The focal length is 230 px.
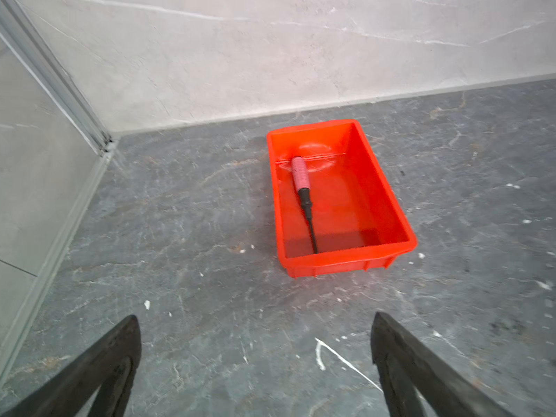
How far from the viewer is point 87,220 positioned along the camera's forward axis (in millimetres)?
351

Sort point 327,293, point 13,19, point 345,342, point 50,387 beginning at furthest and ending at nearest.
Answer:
point 13,19 > point 327,293 > point 345,342 > point 50,387

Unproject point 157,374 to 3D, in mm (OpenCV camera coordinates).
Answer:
(-127, 162, 241)

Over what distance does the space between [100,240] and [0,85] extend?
10.23 inches

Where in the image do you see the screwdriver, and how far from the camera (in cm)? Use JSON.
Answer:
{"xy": [303, 195], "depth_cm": 32.7}

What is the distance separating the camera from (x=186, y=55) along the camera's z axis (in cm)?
38.6

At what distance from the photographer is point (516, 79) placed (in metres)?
0.486

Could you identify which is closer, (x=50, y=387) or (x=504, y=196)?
(x=50, y=387)

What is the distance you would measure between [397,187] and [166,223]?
342mm

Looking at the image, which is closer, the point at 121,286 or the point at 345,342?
the point at 345,342

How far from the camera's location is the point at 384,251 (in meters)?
0.235

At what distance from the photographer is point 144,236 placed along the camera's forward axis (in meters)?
0.330

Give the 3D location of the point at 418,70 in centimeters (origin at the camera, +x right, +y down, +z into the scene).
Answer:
(26.2, -24.4, 45.9)

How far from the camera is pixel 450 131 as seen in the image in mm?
405

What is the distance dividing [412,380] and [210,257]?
10.49 inches

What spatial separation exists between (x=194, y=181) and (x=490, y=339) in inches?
15.77

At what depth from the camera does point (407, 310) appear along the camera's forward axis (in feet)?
0.872

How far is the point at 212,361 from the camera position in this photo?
24.5 cm
